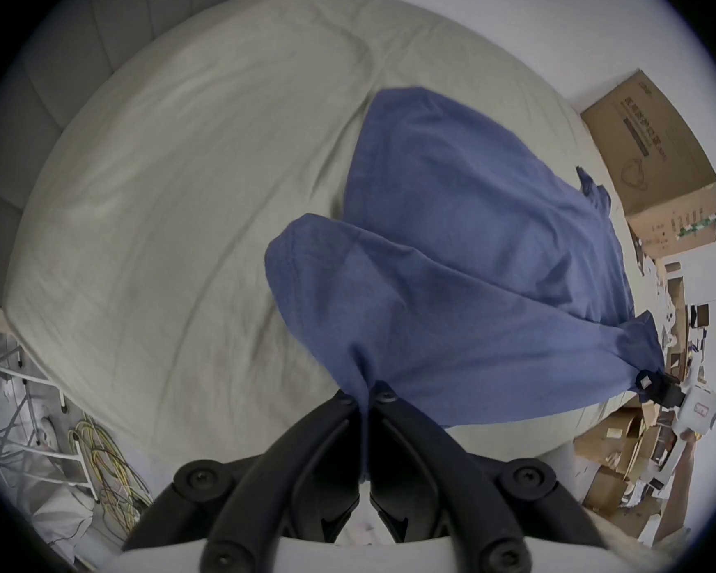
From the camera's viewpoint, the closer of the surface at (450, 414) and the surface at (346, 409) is the surface at (346, 409).
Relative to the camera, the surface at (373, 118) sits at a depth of 19.9 cm.
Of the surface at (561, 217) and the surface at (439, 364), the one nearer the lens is the surface at (439, 364).
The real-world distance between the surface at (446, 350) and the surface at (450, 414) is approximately 4.9 cm.
